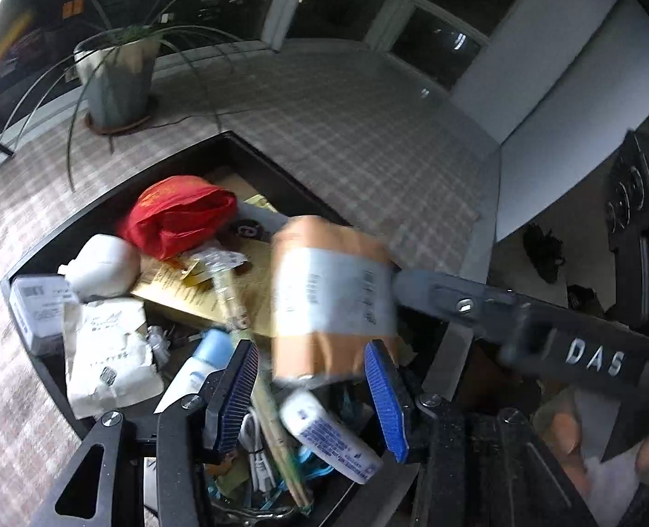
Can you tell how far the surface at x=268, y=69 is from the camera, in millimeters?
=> Around 514 millimeters.
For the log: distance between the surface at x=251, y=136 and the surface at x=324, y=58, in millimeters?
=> roughly 520 millimeters
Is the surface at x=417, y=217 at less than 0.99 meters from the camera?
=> yep
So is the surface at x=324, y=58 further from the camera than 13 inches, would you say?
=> yep
